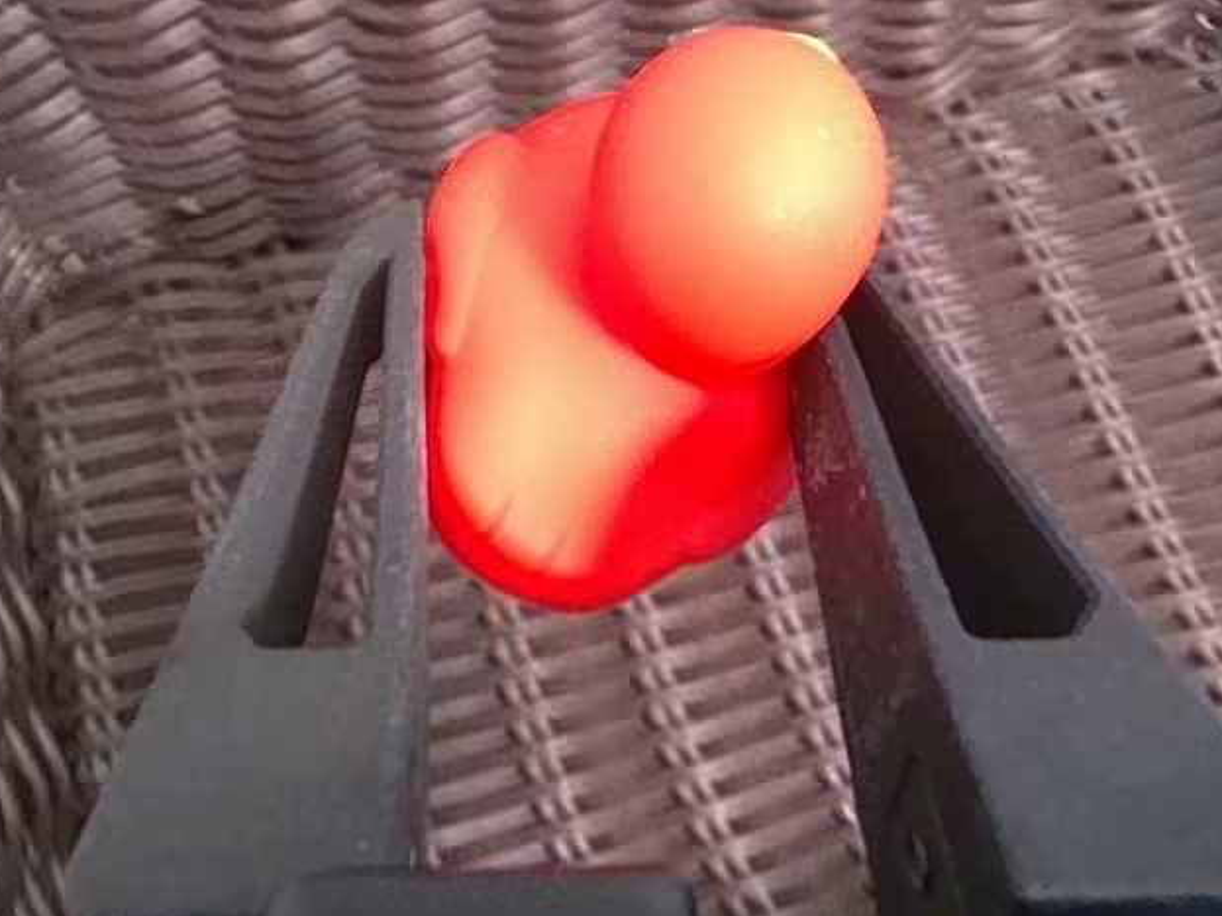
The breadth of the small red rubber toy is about 3.2 cm.
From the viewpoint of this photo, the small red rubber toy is 9.4 cm away.
